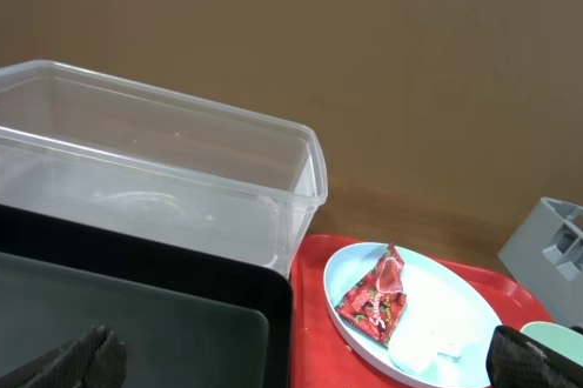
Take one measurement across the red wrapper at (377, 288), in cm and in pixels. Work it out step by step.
Physical span ≈ 4.8 cm
Opposite edges: (363, 278), (403, 308)
Span in pixels = √((403 - 363)² + (308 - 278)²) = 50 px
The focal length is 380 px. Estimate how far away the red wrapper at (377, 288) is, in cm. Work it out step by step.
Distance from the camera = focal length · physical span / span in pixels = 380 · 4.8 / 50 = 36.5 cm
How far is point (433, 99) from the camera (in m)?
0.58
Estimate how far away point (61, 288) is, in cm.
28.6
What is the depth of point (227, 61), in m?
0.54
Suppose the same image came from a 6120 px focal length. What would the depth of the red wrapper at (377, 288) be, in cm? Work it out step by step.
Distance from the camera = focal length · physical span / span in pixels = 6120 · 4.8 / 50 = 587.5 cm
